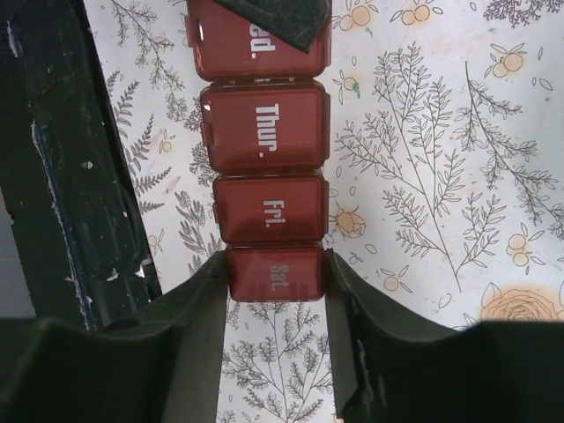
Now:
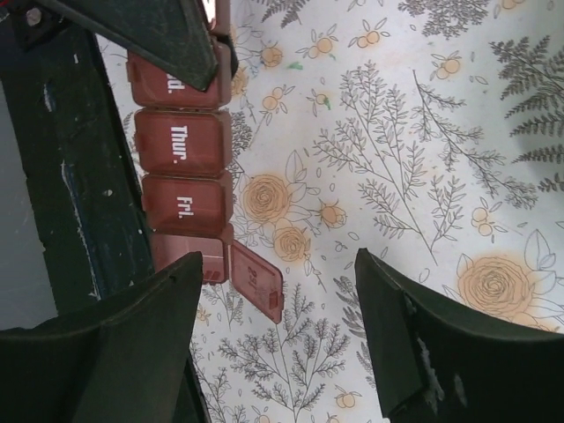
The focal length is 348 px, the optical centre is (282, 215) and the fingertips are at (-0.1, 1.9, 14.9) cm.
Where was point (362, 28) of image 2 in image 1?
[410, 0]
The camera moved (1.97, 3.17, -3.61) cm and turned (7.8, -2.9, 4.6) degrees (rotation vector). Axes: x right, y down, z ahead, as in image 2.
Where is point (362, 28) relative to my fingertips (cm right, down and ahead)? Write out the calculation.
Same point in image 1: (410, 0)
Lens distortion: small
Without the rotation = (410, 0) rotated by (-7.8, 2.9, -4.6) degrees = (405, 48)
Disparity in x = 405 - 362 = 43 px
Pixels from centre = 405 - 282 = 123 px
Depth = (focal length * move right - pixels from centre * move ahead) / disparity = (348 * 1.97 - 123 * (-3.61)) / 43 = (685.56 - (-444.03)) / 43 = 1129.59 / 43 = 26.3 cm
Right of the camera ≈ 6.1 cm
Down from the camera ≈ -14.3 cm
From the fingertips = (right, down, depth) - fingertips = (6.1, -14.3, 26.3) - (-0.1, 1.9, 14.9) = (6.2, -16.2, 11.4) cm
Between the fingers? no
